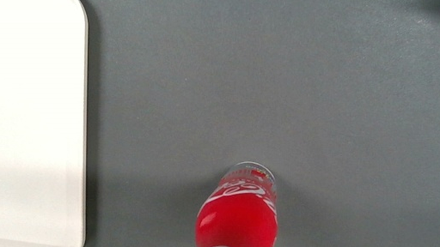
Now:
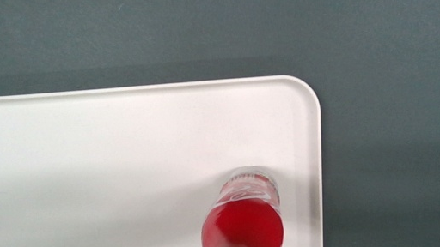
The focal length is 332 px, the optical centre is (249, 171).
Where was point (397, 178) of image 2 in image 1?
[172, 119]
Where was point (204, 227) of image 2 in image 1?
moved
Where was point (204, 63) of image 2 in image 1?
out of view
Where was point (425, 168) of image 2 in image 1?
[202, 113]
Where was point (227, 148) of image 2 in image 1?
out of view
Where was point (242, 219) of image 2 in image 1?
moved
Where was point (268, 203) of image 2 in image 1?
moved
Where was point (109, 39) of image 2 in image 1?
out of view
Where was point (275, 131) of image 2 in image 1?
[47, 43]
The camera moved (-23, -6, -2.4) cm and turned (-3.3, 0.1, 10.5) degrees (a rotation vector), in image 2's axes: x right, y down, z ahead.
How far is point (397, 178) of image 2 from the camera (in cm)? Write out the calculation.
In image 1: (172, 119)
Lens distortion: small
With the camera's turn undone = (172, 119) rotated by (3.3, -0.1, -10.5) degrees = (161, 114)
Parallax in x = 161 - 397 = -236 px
Pixels from centre = 161 - 249 = -88 px
Depth = (focal length * move right - pixels from centre * move ahead) / parallax = (332 * (-23) - (-88) * (-2.4)) / (-236) = (-7636 - 211.2) / (-236) = -7847.2 / (-236) = 33.3 cm
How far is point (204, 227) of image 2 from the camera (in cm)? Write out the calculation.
In image 1: it moved, so can't triangulate
Depth by eye ~ 20.2 cm
